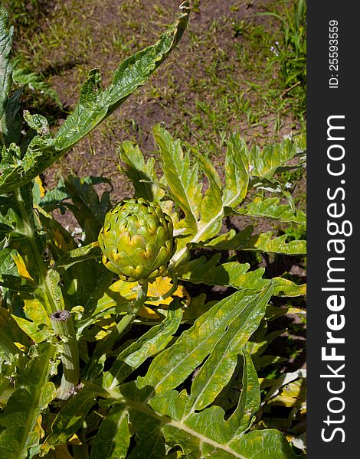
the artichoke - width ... 0.090m
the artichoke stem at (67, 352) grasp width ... 0.022m
